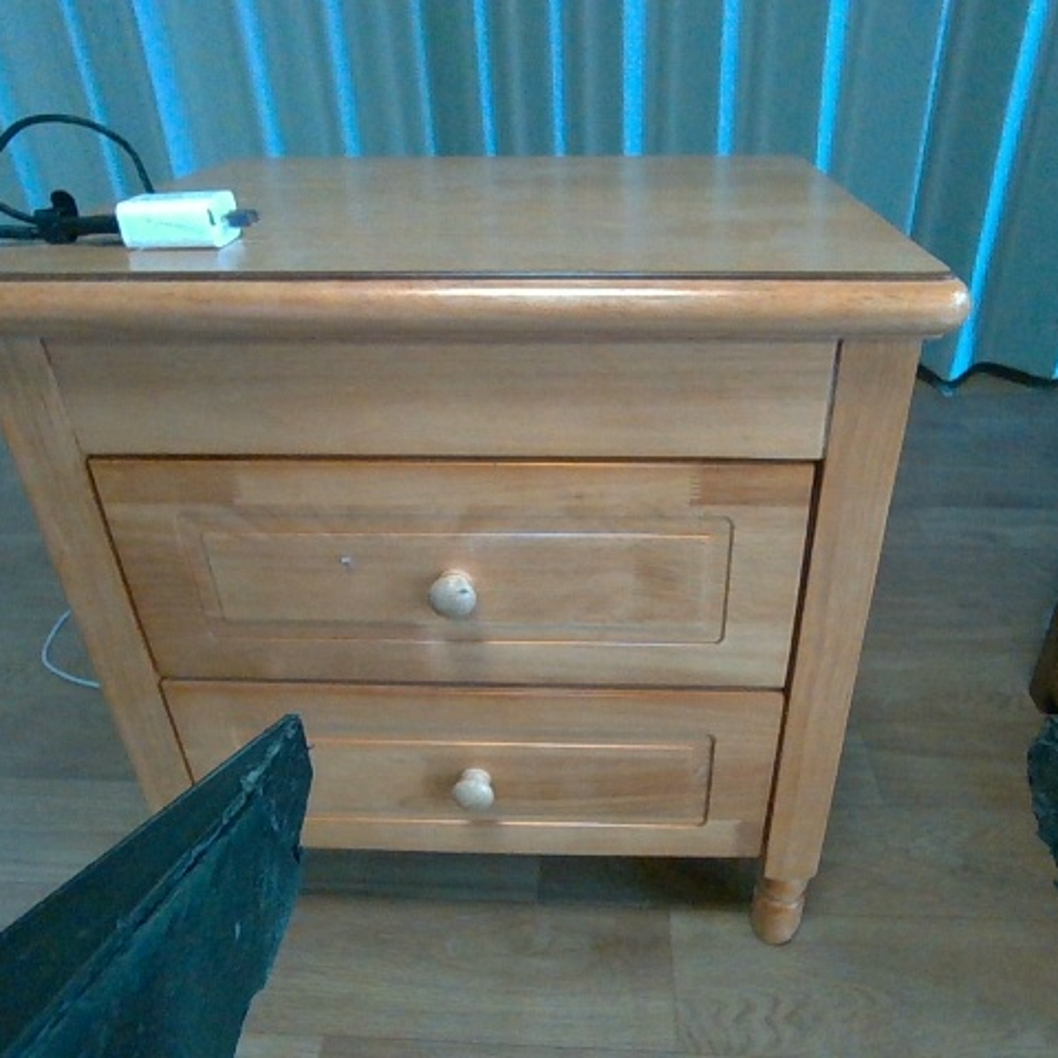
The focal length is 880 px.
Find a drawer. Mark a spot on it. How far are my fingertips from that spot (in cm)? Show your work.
Where the fingertips would meet: at (650, 736), depth ≈ 10.0 cm
Drawer: at (267, 571), depth ≈ 47.6 cm
Ahead = object depth − fingertip depth = 47.6 − 10.0 = 37.6 cm
Right of the fingertips ≈ -17.9 cm
Down from the fingertips ≈ -0.5 cm
Total distance = √(ahead² + right² + down²) = √(37.6² + (-17.9)² + (-0.5)²) = 41.6 cm
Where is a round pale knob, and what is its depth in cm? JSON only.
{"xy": [474, 794], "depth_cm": 53.9}
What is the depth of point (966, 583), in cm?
104.5
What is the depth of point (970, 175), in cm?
143.1
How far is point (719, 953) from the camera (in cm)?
64.3
